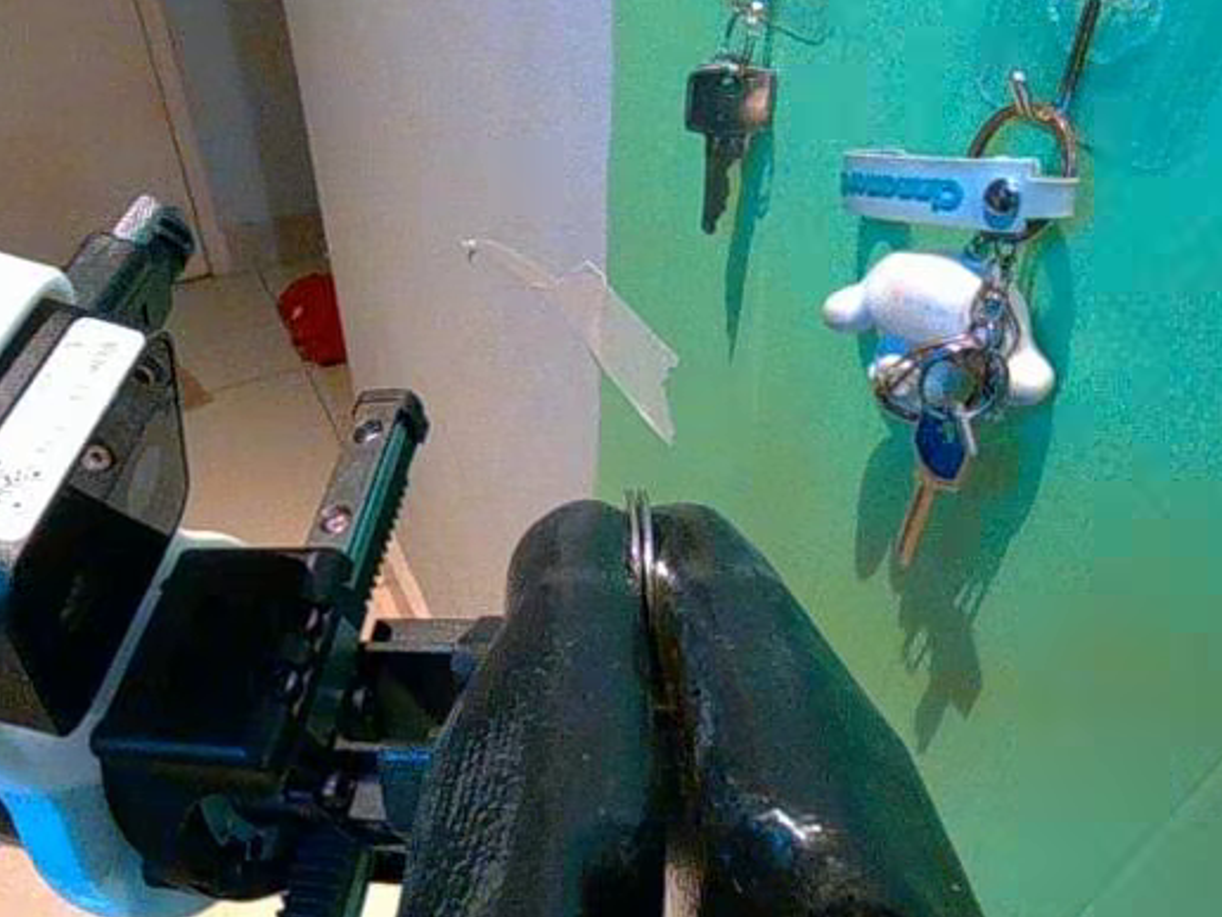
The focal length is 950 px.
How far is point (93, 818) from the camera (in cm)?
13.6
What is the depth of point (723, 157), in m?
0.28
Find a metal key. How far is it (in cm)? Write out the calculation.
Pixel: (730, 91)
Opposite edges: (719, 220), (733, 57)
Size in the image = √((733 − 719)² + (220 − 57)²) = 164 px
Physical size ≈ 4.9 cm
Depth = focal length × physical size / size in the image = 950 × 4.9 / 164 = 28.4 cm
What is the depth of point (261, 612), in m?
0.14
